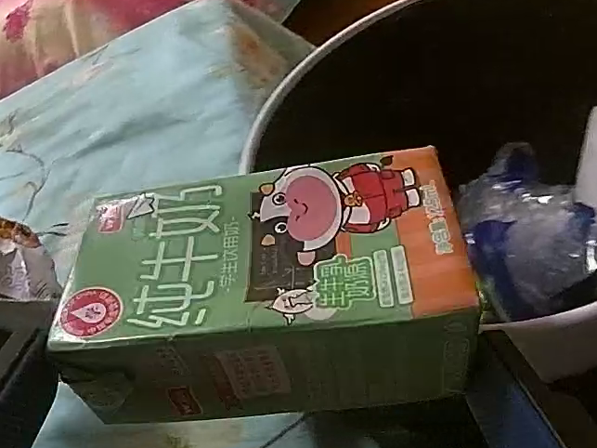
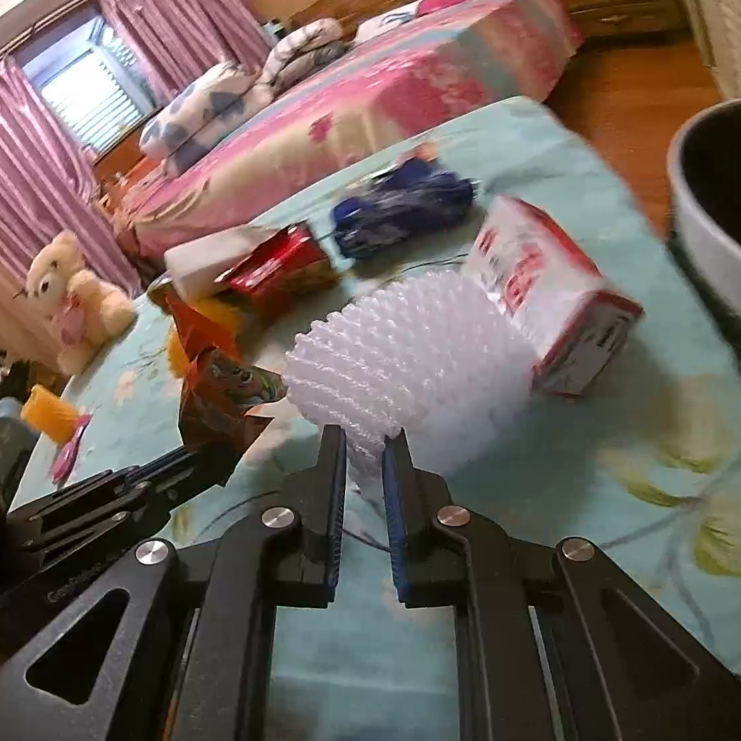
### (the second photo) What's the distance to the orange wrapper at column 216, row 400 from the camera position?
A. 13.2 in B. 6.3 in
B

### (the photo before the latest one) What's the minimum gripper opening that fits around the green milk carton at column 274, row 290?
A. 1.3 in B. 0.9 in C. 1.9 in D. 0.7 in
C

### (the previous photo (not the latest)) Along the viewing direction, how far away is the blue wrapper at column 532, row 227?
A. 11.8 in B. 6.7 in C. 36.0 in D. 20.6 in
B

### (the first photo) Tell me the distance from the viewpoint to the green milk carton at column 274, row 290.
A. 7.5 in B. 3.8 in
B

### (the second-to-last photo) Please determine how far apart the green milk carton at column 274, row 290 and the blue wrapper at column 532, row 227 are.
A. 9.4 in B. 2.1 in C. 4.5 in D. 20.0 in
C

